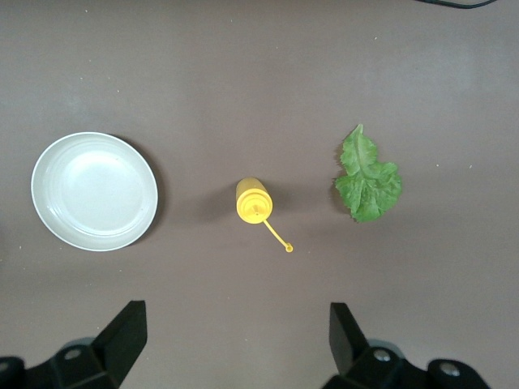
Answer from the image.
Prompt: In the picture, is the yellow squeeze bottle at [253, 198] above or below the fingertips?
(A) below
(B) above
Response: (B)

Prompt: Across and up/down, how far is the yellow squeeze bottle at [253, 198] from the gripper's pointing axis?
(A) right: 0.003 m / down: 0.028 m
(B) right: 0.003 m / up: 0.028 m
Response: (B)

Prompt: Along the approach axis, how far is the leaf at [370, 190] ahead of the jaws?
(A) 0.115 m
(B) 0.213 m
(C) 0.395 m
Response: (C)

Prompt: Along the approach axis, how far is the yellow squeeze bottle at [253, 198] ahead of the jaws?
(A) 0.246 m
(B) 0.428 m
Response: (A)

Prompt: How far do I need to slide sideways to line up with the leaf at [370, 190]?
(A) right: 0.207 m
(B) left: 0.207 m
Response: (A)

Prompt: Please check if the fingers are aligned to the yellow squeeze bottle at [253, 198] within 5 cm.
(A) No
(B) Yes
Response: (B)

